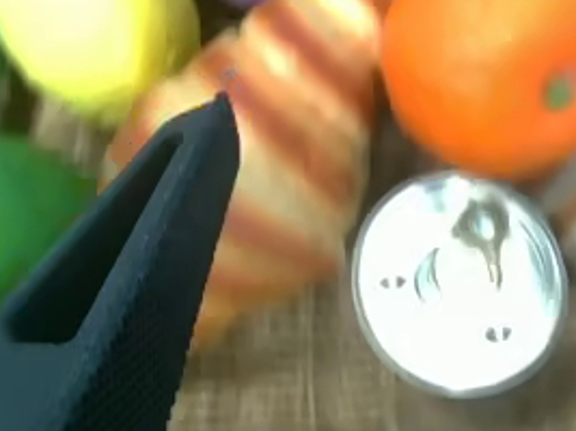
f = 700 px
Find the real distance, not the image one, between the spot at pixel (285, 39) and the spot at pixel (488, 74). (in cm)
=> It comes to 6 centimetres.
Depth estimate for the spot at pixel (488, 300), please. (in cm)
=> It's about 21 centimetres away.
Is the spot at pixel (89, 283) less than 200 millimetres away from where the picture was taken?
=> yes
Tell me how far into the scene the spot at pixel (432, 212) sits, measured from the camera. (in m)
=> It's roughly 0.21 metres from the lens.
